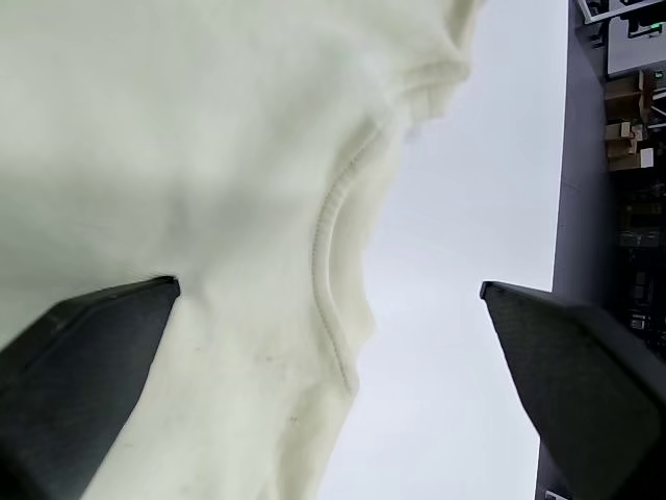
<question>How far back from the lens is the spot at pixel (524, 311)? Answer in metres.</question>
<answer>0.077 m</answer>
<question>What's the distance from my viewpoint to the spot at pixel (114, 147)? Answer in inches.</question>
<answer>3.4 in</answer>
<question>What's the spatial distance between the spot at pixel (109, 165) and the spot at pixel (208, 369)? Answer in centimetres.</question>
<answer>7.1 cm</answer>
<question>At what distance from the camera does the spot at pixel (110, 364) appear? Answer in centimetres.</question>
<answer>7.0 cm</answer>
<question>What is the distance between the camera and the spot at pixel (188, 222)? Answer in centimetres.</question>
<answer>10.0 cm</answer>
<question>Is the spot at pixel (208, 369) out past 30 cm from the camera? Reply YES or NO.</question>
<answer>NO</answer>
